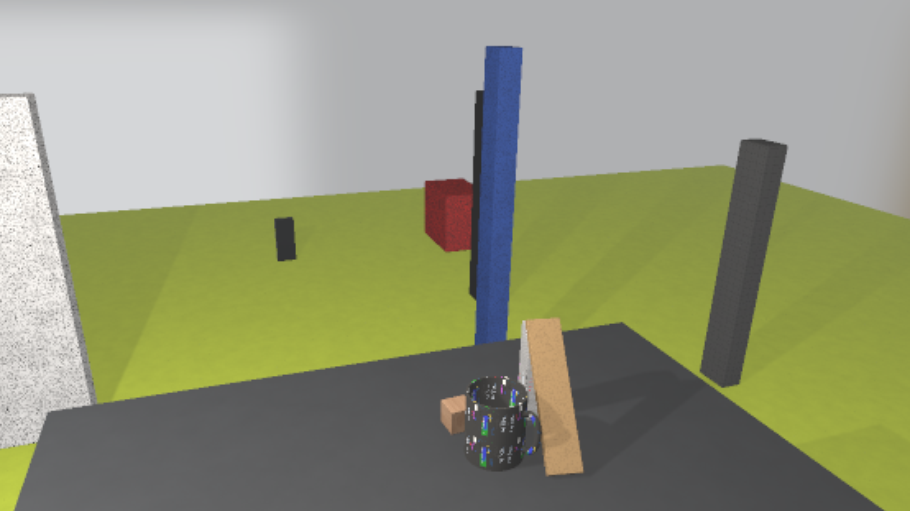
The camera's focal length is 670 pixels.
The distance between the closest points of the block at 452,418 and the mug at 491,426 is 0.020 m.
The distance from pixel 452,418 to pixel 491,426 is 0.114 m.
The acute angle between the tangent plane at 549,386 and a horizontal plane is 48 degrees.
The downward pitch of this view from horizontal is 20 degrees.
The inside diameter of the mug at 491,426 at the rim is 0.086 m.
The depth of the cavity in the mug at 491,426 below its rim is 0.103 m.
